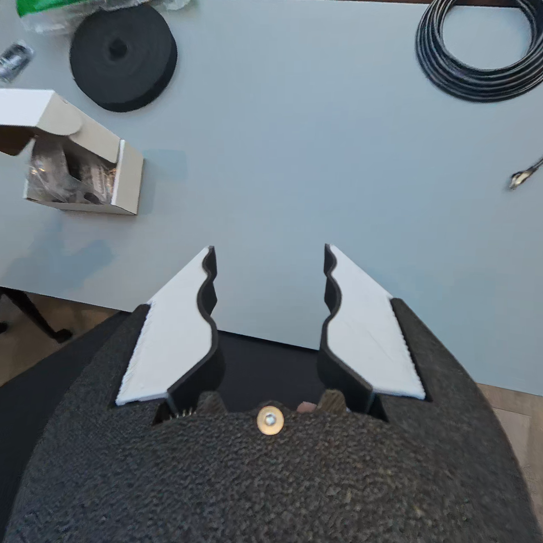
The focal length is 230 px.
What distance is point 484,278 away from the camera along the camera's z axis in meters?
0.349

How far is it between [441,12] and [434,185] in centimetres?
27.0

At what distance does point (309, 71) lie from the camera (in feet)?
1.287

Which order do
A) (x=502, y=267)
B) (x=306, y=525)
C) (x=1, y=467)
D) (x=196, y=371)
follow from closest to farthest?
(x=306, y=525)
(x=196, y=371)
(x=1, y=467)
(x=502, y=267)

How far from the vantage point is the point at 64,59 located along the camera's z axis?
44.0 cm

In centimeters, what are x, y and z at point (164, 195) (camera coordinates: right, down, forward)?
(-18.6, -13.3, 40.8)

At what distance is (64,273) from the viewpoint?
418 millimetres

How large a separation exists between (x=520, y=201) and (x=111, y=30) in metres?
0.728

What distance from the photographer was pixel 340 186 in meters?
0.378

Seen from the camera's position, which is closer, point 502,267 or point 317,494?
point 317,494

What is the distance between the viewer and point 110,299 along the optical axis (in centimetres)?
40.7

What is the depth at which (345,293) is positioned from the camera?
0.313 ft

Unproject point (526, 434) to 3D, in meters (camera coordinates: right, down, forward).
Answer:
(1.094, 0.696, 1.003)

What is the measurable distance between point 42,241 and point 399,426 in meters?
0.586

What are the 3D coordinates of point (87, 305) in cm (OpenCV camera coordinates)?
(-94.2, 17.4, 120.6)

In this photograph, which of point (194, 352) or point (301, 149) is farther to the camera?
point (301, 149)

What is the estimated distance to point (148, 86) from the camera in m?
0.399

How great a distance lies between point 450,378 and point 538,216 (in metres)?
0.459

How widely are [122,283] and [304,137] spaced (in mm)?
397

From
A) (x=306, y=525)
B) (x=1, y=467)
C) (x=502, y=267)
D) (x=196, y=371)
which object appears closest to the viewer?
(x=306, y=525)

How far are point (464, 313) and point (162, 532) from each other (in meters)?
0.438

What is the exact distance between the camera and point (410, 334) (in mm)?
78

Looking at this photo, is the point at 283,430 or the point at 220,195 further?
the point at 220,195
